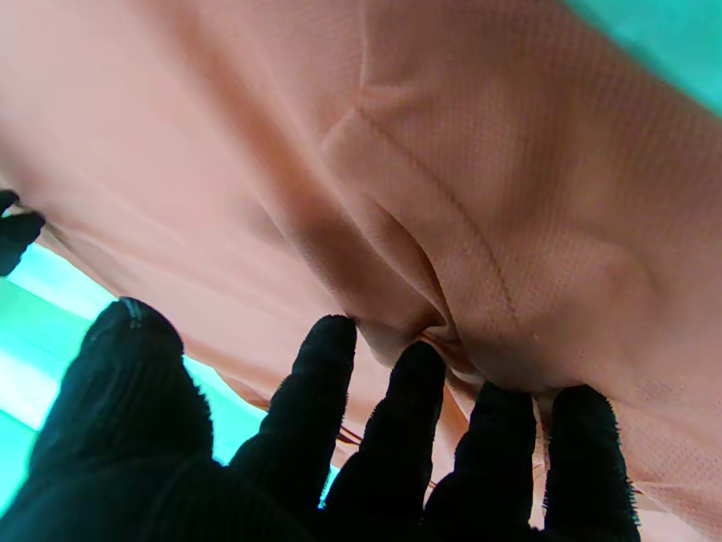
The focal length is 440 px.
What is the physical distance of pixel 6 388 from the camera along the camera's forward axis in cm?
53.7

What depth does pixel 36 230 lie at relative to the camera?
14.74 inches

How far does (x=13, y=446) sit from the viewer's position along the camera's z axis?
0.512m

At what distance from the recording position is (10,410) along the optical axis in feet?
1.749

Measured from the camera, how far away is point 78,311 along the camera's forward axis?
585mm

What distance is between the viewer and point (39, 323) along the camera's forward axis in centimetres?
57.7

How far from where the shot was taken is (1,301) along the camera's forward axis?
58.5cm
